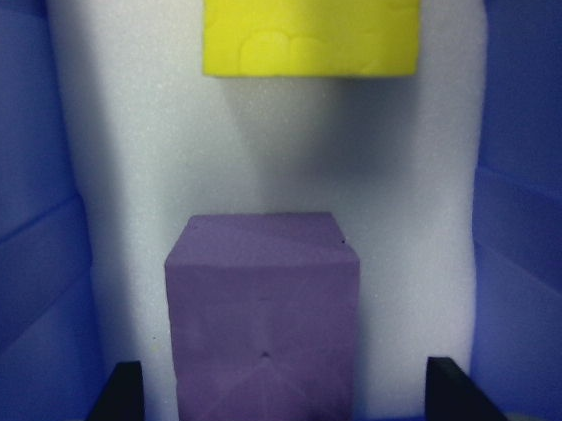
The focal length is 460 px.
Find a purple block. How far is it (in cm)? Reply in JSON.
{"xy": [262, 318], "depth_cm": 14.6}
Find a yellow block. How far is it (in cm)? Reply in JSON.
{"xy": [312, 19], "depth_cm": 12.6}
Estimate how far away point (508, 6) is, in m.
0.164
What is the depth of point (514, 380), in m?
0.177
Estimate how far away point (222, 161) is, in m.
0.195
